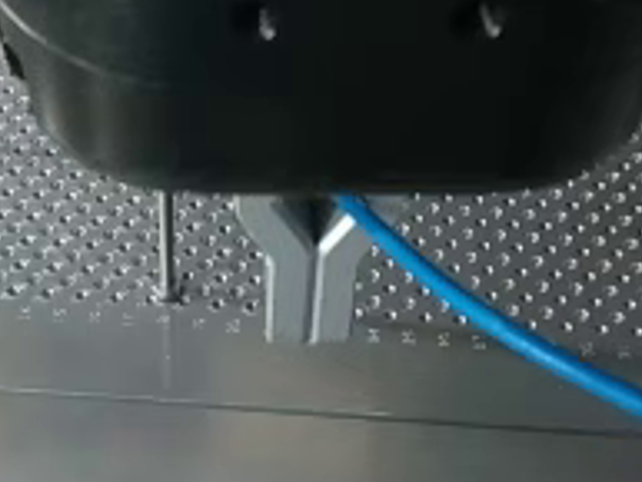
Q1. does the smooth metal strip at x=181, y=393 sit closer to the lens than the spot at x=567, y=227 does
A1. Yes.

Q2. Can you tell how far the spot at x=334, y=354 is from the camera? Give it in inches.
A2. 22.3

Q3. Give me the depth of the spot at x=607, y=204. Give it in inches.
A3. 26.4

